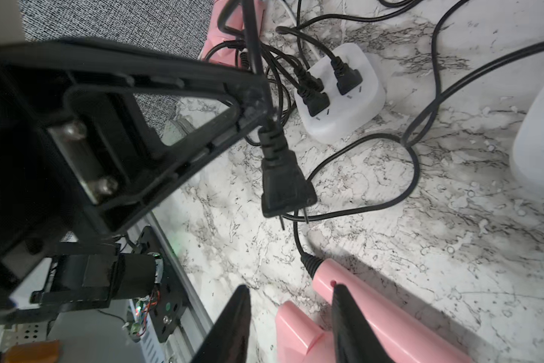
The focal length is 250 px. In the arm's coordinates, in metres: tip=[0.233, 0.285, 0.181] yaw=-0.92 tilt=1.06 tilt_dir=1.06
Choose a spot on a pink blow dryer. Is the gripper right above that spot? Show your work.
Pink blow dryer: pixel (395, 332)
Spot straight below the gripper: (406, 298)
Offset right in the picture ≈ -0.004 m
Offset up in the picture ≈ -0.021 m
Picture right, in the arm's axes = (cos(yaw), sin(yaw)) = (cos(-0.92), sin(-0.92)) = (0.606, -0.796)
Picture up, in the arm's axes = (-sin(yaw), cos(yaw)) = (0.796, 0.606)
Move = offset right × picture right + offset up × picture up = -0.004 × (0.606, -0.796) + (-0.021) × (0.796, 0.606) = (-0.019, -0.010) m
Goal = tip + move = (0.233, 0.285) + (-0.019, -0.010) = (0.214, 0.275) m
Distance to move = √((-0.019)² + (-0.010)²) = 0.021 m
Lined up (within 0.02 m)? 0.021 ≥ 0.02, so no
